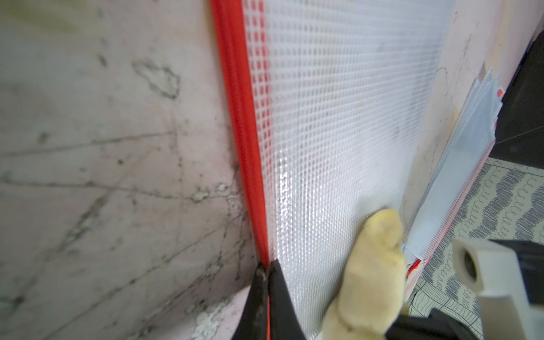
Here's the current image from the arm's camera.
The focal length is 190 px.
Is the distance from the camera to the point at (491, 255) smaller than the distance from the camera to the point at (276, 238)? no
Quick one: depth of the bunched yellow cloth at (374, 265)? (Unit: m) roughly 0.136 m
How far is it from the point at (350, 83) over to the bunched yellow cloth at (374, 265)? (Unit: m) roughly 0.120 m
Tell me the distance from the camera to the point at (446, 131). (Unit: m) roughly 0.211 m
